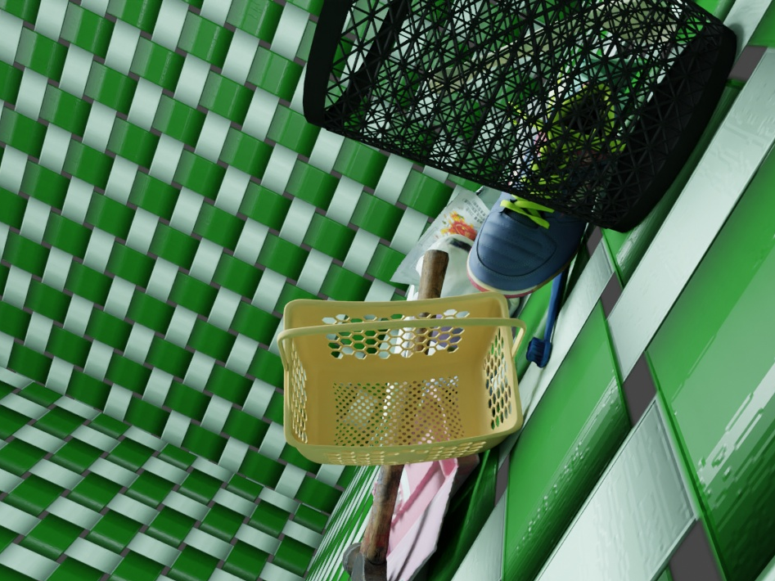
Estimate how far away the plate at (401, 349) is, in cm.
122.5
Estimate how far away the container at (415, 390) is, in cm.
60.2
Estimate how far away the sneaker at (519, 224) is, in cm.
68.1
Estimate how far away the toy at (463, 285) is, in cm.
94.2
